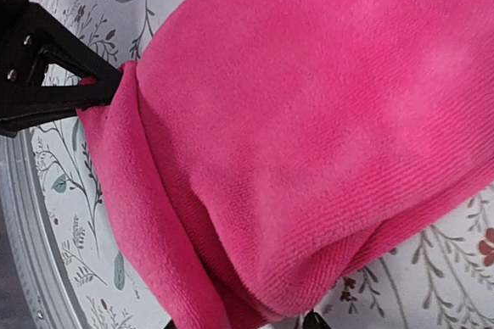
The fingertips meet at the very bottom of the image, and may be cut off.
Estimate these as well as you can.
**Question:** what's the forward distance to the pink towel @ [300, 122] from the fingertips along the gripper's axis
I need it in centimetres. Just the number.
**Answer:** 2.8

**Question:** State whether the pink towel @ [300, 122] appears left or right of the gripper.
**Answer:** right

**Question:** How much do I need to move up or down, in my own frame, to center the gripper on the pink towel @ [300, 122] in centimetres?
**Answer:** up: 6.5

